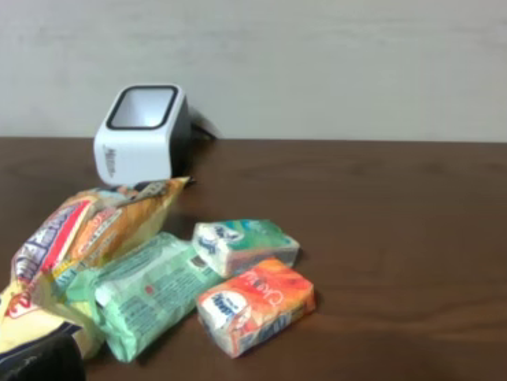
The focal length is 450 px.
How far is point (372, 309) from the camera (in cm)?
33.4
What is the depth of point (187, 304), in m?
0.32
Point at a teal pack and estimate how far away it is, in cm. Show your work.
Position in the image: (140, 292)
Edge pixels: (97, 324), (189, 246)
Span in the image = sqrt((189 - 97)^2 + (324 - 246)^2) = 121 px
Real span ≈ 8.9 cm
Depth = focal length * real span / span in the image = 450 * 8.9 / 121 = 33.1 cm
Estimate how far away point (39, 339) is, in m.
0.25
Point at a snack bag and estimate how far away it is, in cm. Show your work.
Position in the image: (106, 219)
Edge pixels: (14, 257), (92, 322)
Span in the image = sqrt((92 - 14)^2 + (322 - 257)^2) = 102 px
Real span ≈ 7.2 cm
Depth = focal length * real span / span in the image = 450 * 7.2 / 102 = 31.8 cm
